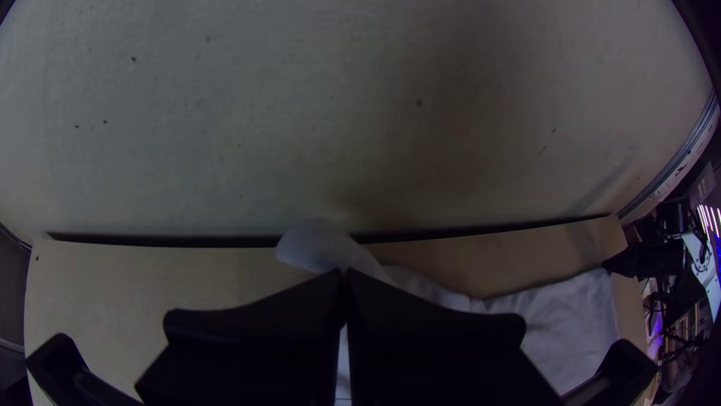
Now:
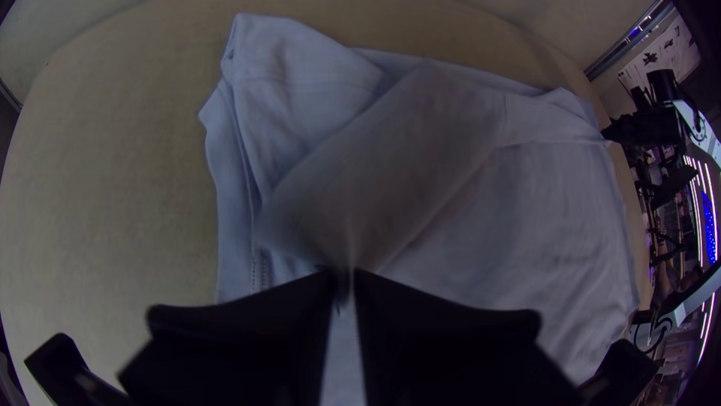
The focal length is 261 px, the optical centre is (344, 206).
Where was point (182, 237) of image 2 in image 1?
out of view
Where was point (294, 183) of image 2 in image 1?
out of view
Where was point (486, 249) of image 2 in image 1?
out of view
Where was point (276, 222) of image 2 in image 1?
out of view
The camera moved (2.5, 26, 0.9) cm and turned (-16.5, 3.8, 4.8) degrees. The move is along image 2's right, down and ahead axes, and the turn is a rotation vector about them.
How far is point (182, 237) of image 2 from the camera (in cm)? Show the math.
In image 1: out of view, so can't triangulate
Estimated depth ≈ 12.6 cm
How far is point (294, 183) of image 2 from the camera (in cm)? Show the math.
In image 1: out of view, so can't triangulate
Estimated depth ≈ 12.8 cm
